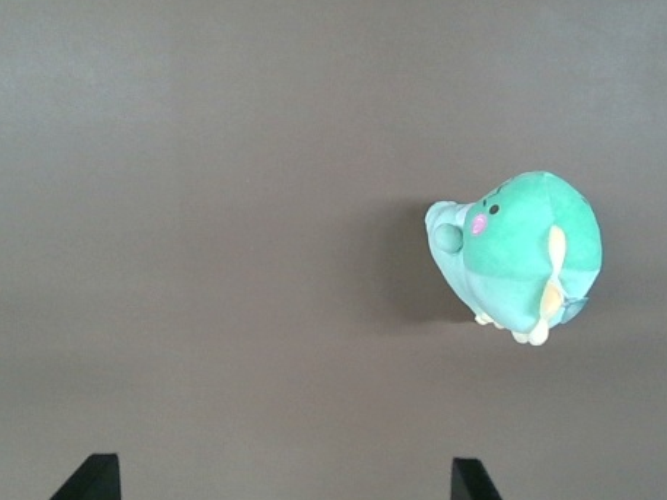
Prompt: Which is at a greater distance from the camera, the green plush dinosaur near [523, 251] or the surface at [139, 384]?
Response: surface at [139, 384]

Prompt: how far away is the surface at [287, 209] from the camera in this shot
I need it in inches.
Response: 22.8

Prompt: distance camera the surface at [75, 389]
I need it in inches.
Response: 24.0

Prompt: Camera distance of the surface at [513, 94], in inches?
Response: 22.1

